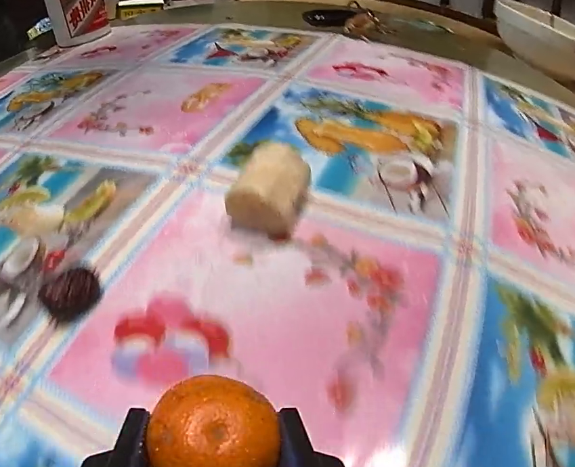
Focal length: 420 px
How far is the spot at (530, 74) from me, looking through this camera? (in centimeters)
42.0
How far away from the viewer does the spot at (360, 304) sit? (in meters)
0.162
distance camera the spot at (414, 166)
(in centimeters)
23.5
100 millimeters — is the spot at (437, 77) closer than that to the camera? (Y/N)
N.
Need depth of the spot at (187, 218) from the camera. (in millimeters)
197
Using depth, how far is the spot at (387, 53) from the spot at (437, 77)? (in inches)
2.5
